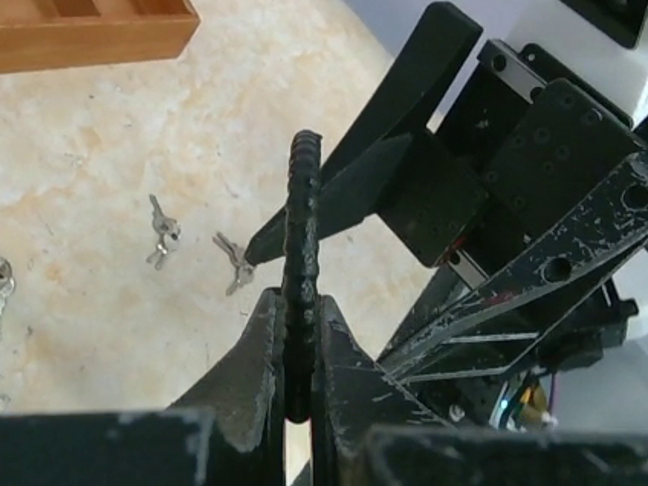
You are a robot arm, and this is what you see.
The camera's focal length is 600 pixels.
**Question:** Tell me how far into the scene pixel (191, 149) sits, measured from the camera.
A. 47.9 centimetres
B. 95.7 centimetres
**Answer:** A

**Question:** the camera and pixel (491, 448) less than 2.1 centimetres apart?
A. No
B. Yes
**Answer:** A

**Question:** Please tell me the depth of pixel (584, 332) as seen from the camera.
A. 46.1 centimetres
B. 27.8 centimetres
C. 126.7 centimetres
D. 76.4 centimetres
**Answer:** A

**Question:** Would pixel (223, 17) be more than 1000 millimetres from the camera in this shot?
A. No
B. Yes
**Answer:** A

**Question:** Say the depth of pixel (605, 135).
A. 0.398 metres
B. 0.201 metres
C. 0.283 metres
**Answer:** B

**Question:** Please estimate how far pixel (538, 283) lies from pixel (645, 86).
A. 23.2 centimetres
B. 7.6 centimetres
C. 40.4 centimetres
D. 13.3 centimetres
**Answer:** B

